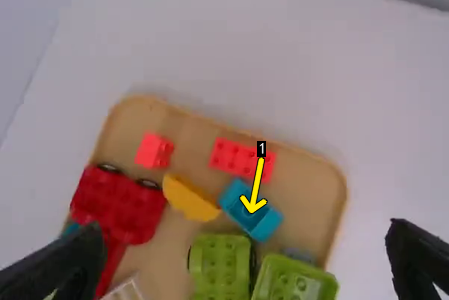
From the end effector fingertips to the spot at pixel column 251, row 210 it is 19 centimeters.
